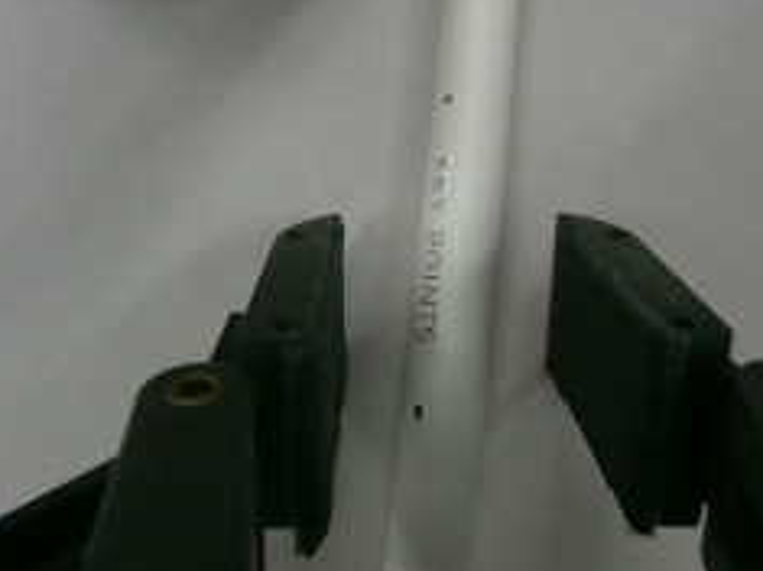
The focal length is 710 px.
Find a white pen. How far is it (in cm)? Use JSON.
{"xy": [430, 553], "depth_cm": 9.6}
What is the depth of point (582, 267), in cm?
8.3
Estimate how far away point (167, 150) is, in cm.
11.9
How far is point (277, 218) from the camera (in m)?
0.116
